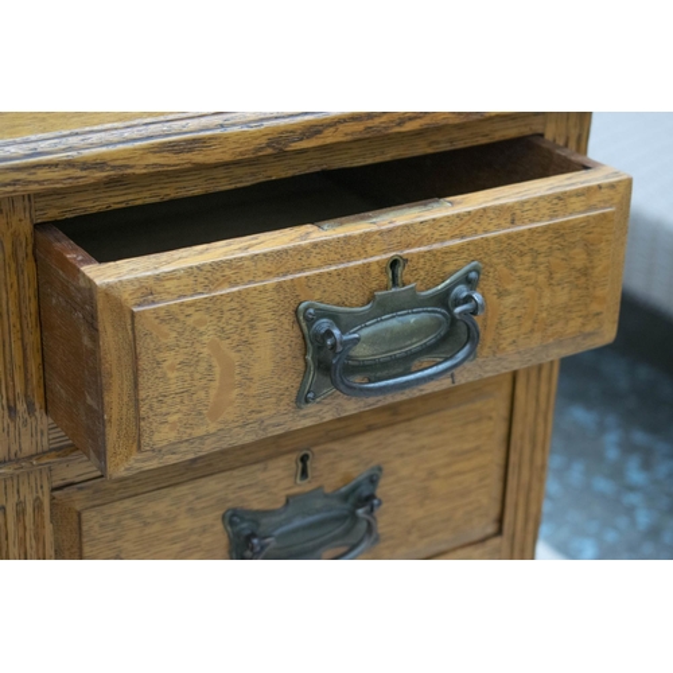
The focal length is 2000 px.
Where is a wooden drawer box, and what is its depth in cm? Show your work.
Pixel: (253, 259)
Edges: (47, 356), (625, 214)
Size in the image = sqrt((625 - 47)^2 + (356 - 214)^2) = 595 px
Physical size: about 34.4 cm
Depth = focal length * physical size / size in the image = 2000 * 34.4 / 595 = 115.6 cm
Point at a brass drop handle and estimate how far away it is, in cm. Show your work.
Pixel: (391, 338)
Edges: (306, 370), (483, 306)
Size in the image = sqrt((483 - 306)^2 + (370 - 306)^2) = 188 px
Physical size: about 11.1 cm
Depth = focal length * physical size / size in the image = 2000 * 11.1 / 188 = 118.1 cm
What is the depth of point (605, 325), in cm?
127.8
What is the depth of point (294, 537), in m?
1.348
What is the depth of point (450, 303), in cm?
118.2
